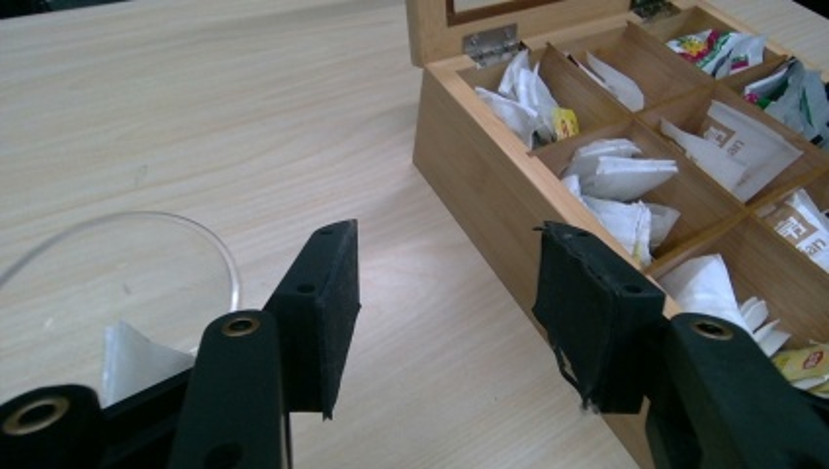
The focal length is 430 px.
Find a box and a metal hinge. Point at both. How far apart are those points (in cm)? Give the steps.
Box: pixel (491, 176), depth: about 21.2 cm
Metal hinge: pixel (491, 45), depth: about 24.5 cm
Offset in the image plane: about 8.1 cm
Depth offset = 24.5 - 21.2 = 3.3 cm
Distance = sqrt(offset in the image plane^2 + depth offset^2) = sqrt(8.1^2 + 3.3^2) = 8.7 cm
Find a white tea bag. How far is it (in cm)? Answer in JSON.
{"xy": [622, 83], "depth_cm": 25.6}
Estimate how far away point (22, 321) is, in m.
0.208
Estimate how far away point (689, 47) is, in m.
0.292
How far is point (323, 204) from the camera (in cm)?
26.4
